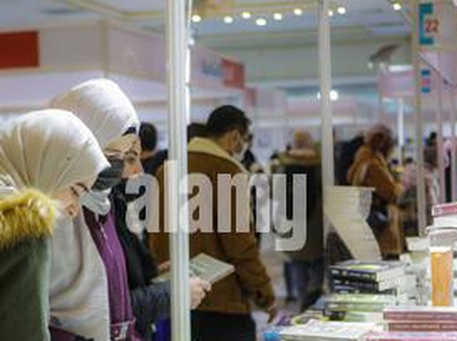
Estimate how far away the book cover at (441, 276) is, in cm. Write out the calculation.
Endpoints: (441, 246), (442, 306)
Physical size ≈ 17.3 cm
Apparent size = √((442 − 441)² + (306 − 246)²) = 60 px
Focal length ≈ 980 px
Distance = focal length × physical size / apparent size = 980 × 17.3 / 60 = 282.6 cm
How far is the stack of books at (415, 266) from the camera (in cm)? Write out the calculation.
Endpoints: (414, 236), (416, 304)
Physical size ≈ 22.5 cm
Apparent size = √((416 − 414)² + (304 − 236)²) = 68 px
Distance = focal length × physical size / apparent size = 980 × 22.5 / 68 = 324.3 cm
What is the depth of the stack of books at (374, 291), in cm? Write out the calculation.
Endpoints: (322, 298), (416, 298)
Physical size ≈ 28.6 cm
Apparent size = 416 − 322 = 94 px
Distance = focal length × physical size / apparent size = 980 × 28.6 / 94 = 298.2 cm
